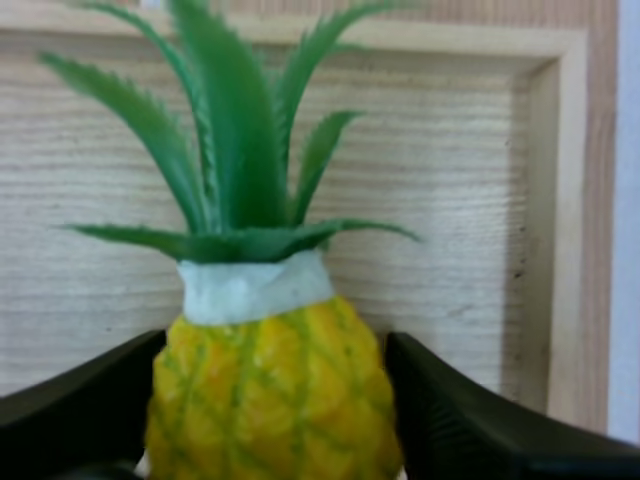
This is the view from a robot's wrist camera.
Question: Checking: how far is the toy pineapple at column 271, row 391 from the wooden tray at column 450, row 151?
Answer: Around 92 mm.

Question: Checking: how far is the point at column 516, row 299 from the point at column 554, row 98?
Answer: Around 62 mm.

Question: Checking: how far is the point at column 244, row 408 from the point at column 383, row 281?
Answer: Around 67 mm.

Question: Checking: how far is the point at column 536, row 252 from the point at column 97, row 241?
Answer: Around 136 mm.

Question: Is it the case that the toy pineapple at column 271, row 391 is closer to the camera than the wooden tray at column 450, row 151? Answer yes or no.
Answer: Yes.

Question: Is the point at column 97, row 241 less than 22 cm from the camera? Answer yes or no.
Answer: Yes.

